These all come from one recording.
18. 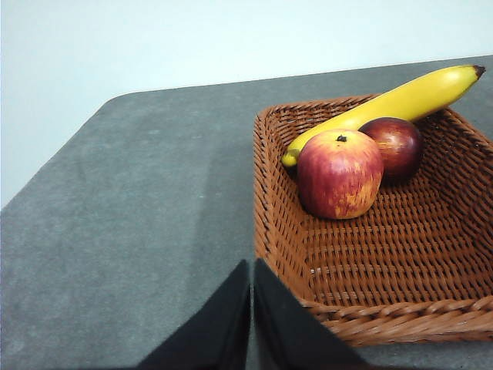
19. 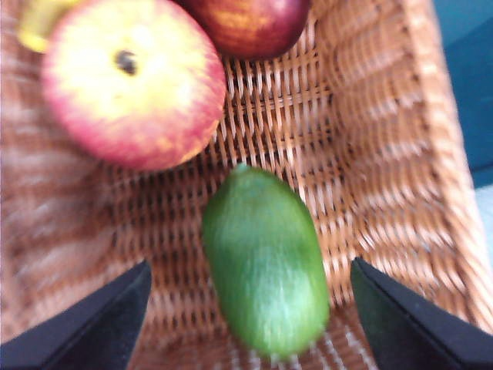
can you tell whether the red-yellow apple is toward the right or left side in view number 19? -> Left
